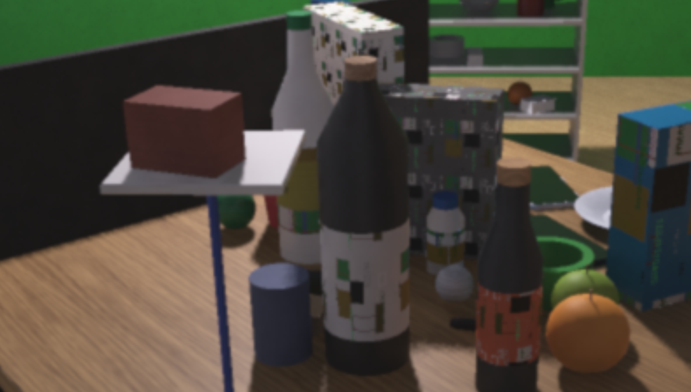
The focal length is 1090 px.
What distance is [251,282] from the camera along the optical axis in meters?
1.098

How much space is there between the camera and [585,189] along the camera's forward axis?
1562 mm

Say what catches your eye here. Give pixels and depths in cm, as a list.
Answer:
- ball [237, 210]: 143.2 cm
- bottle [509, 293]: 99.5 cm

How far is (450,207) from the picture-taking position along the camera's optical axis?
1.284 m

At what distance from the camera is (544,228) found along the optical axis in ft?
4.638

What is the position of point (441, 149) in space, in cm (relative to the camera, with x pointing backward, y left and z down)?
(-130.9, -11.4, -5.4)

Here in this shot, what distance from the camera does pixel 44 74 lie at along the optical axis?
4.944 ft

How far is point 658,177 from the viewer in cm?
115.1

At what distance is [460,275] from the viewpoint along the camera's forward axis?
3.996ft

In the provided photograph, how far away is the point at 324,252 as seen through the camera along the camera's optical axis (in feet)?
3.510

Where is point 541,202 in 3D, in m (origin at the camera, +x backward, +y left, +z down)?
(-1.500, -0.267, 0.009)

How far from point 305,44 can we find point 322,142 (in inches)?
10.99
